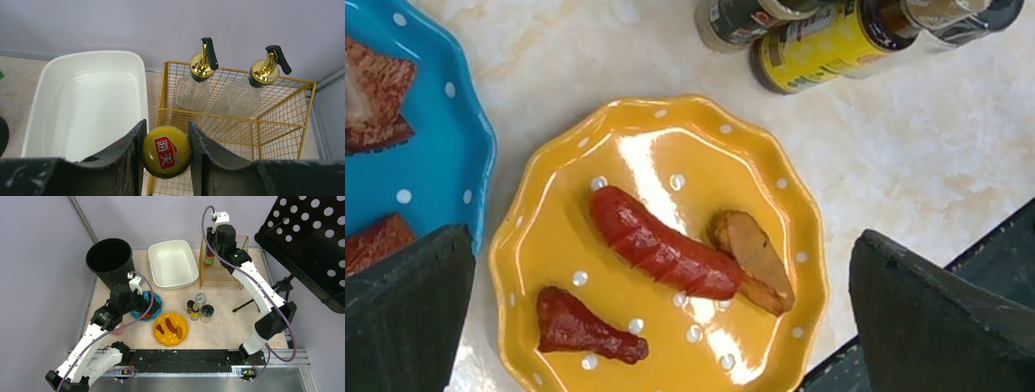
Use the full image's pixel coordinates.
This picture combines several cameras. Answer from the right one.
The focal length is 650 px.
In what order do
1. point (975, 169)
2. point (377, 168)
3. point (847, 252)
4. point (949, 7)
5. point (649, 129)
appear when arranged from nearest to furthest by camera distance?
point (949, 7) < point (377, 168) < point (649, 129) < point (847, 252) < point (975, 169)

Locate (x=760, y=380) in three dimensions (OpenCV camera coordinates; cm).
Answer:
(4.0, 10.5, 38.3)

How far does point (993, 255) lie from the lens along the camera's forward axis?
484 mm

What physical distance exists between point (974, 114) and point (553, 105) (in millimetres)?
312

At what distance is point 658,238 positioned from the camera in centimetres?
33.5

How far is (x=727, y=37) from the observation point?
0.377 meters

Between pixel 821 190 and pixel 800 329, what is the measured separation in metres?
0.090

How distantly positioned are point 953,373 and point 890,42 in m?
0.245

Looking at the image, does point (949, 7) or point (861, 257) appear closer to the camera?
point (861, 257)

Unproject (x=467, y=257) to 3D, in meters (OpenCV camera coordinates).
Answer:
(-0.051, 0.014, 0.147)

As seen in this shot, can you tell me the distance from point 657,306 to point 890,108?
0.217 metres

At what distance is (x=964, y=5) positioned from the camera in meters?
0.276

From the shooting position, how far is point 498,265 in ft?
1.036

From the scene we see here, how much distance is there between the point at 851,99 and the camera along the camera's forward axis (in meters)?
0.439

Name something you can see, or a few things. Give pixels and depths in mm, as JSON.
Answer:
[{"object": "yellow plate", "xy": [669, 389], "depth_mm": 364}]

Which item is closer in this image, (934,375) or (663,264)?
(934,375)

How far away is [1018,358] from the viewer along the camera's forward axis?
83 millimetres

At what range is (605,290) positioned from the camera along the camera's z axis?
1.153 feet
